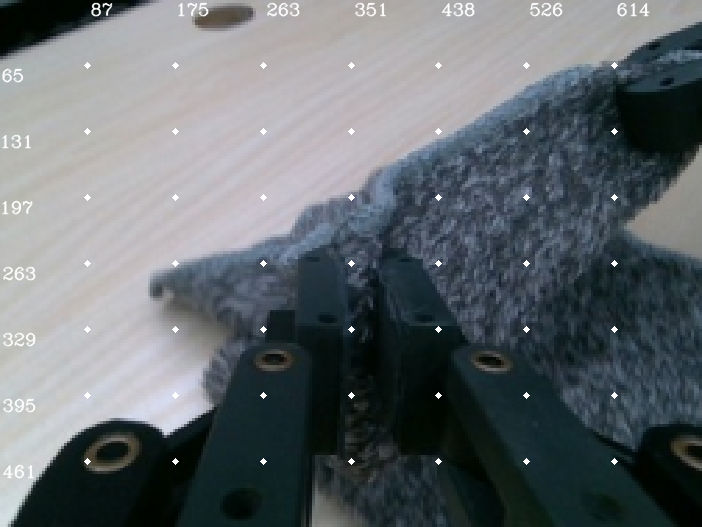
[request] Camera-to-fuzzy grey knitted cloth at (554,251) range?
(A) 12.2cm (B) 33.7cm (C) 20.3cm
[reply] (A)
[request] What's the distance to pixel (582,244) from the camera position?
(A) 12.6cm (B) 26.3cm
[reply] (A)
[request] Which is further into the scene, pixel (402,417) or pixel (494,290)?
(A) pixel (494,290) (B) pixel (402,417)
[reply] (A)
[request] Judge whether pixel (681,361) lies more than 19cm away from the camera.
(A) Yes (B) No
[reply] (B)
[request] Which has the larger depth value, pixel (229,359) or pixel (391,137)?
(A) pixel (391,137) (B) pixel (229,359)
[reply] (A)
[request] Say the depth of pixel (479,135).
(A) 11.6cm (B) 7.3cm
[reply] (A)
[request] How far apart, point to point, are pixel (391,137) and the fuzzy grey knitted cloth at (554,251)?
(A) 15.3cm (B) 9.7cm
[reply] (A)
